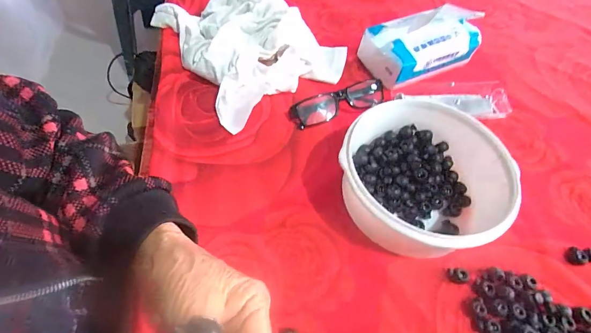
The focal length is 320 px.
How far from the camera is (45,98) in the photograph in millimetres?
270

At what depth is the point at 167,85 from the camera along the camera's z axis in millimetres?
436

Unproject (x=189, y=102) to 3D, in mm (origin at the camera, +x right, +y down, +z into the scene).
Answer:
(-140, -85, 420)

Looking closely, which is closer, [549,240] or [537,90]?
[549,240]

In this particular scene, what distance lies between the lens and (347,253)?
0.323 m

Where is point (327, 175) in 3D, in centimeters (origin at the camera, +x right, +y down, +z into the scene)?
(3.8, 1.1, 37.6)

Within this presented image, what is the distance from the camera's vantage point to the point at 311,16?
559 mm

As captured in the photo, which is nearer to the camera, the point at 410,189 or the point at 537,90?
the point at 410,189

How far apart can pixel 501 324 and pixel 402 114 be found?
0.731 ft

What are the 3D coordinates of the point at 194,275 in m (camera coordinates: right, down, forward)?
(-0.063, 0.068, 0.198)

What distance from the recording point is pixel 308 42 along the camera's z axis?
1.539ft

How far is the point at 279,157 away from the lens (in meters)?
0.389

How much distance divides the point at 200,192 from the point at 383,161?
206mm

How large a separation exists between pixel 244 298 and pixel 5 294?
126mm

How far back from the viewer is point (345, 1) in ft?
1.977

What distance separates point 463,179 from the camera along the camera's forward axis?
0.365 meters

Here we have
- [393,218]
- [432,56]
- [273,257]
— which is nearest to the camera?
[393,218]

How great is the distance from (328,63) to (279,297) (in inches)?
13.24

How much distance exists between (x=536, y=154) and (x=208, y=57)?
1.466ft

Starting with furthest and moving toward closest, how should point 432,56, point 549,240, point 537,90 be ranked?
point 537,90 → point 432,56 → point 549,240

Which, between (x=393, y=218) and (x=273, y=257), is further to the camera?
(x=273, y=257)

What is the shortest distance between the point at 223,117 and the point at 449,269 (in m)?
0.306

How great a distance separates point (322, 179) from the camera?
374 millimetres
